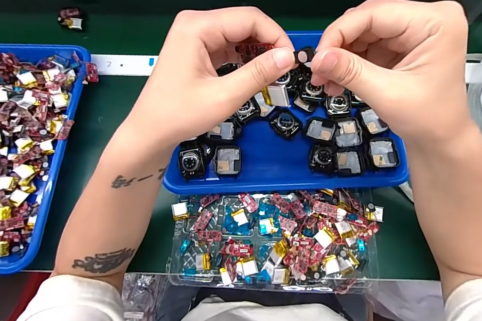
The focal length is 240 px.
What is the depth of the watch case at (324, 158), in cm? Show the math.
Opposite edges: (322, 144), (322, 173)
Physical size ≈ 3.9 cm
Size in pixels = 173 − 144 = 29 px
Depth = focal length × physical size ÷ size in pixels = 240 × 3.9 ÷ 29 = 32.3 cm
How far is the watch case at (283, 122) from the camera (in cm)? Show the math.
Opposite edges: (274, 113), (295, 135)
Physical size ≈ 4.3 cm
Size in pixels = √((295 − 274)² + (135 − 113)²) = 30 px
Depth = focal length × physical size ÷ size in pixels = 240 × 4.3 ÷ 30 = 34.4 cm
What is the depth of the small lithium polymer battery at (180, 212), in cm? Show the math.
Opposite edges: (179, 202), (181, 219)
Physical size ≈ 2.3 cm
Size in pixels = √((181 − 179)² + (219 − 202)²) = 17 px
Depth = focal length × physical size ÷ size in pixels = 240 × 2.3 ÷ 17 = 32.5 cm
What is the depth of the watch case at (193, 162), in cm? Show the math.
Opposite edges: (191, 147), (191, 178)
Physical size ≈ 4.2 cm
Size in pixels = 178 − 147 = 31 px
Depth = focal length × physical size ÷ size in pixels = 240 × 4.2 ÷ 31 = 32.5 cm
